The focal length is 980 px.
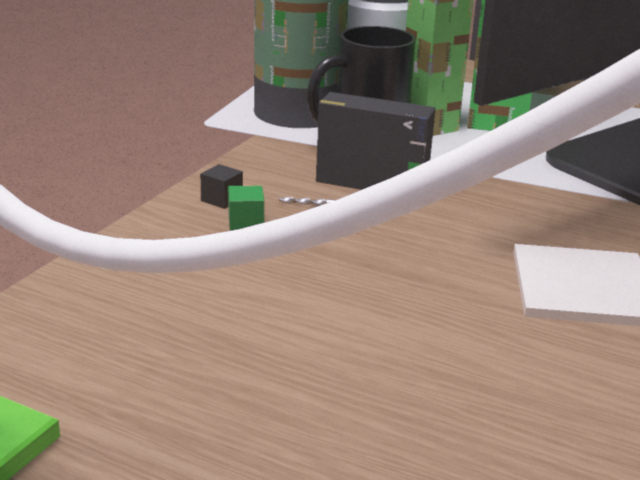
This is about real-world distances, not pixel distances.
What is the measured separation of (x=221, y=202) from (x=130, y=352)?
20.5 cm

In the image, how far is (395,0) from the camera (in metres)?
0.93

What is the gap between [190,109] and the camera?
10.269ft

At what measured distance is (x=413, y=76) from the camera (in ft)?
2.99

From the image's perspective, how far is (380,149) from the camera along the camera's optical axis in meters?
0.79

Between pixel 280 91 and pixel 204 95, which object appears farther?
pixel 204 95

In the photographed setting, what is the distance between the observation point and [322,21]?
0.88m

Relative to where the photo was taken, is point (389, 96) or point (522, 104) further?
point (522, 104)

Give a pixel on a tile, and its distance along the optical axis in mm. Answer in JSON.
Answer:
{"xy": [579, 284], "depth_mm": 672}

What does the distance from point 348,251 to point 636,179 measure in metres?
0.28

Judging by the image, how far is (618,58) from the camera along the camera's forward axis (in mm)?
745

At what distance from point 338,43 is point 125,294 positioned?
14.43 inches

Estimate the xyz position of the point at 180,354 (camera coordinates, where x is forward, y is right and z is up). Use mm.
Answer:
(592, -85, -69)

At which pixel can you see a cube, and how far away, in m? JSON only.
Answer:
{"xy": [219, 184], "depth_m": 0.763}

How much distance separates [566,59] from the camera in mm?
705

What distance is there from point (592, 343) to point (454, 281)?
10.7 cm

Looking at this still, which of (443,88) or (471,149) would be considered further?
(443,88)

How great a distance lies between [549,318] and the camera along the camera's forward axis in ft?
2.11

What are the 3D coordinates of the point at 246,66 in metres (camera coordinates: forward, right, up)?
(3.539, -0.266, 0.629)
